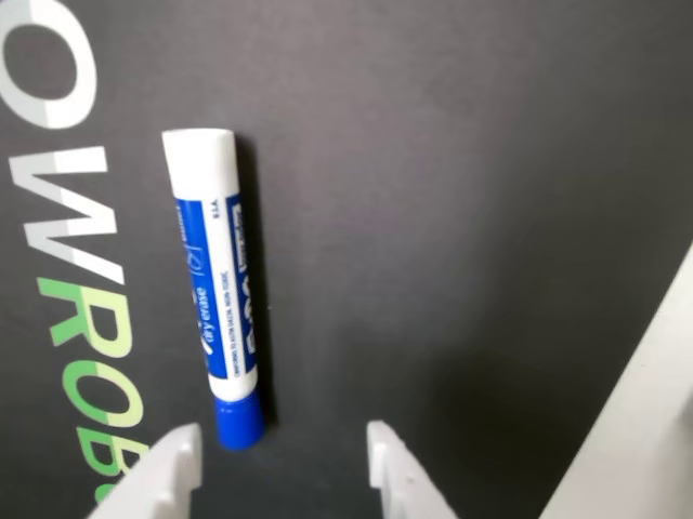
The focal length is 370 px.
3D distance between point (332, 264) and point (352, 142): 4.6 cm
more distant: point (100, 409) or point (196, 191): Point (100, 409)
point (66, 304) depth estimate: 19.1 cm
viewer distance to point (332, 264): 14.7 cm
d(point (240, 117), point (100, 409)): 19.4 cm
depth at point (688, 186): 11.6 cm
